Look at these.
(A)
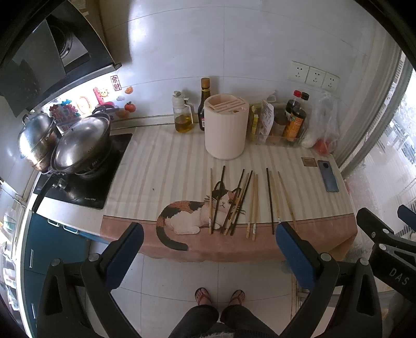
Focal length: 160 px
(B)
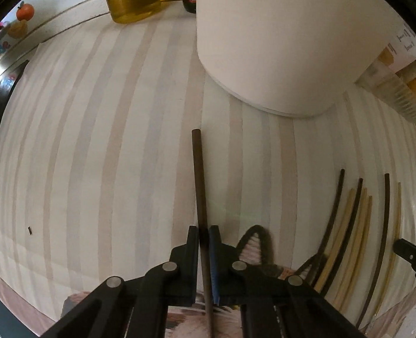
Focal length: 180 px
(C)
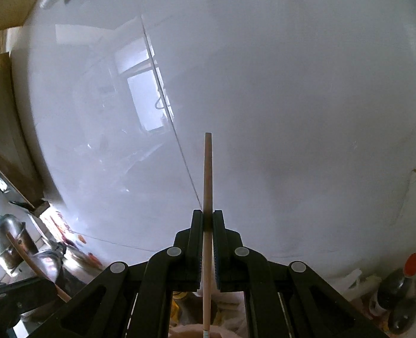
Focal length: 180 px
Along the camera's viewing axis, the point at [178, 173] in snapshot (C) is 21.8cm out.
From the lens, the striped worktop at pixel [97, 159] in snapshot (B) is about 13.2cm away.
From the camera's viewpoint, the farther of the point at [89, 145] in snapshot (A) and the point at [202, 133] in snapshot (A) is the point at [202, 133] in snapshot (A).
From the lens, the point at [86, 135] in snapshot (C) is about 23.7cm away.
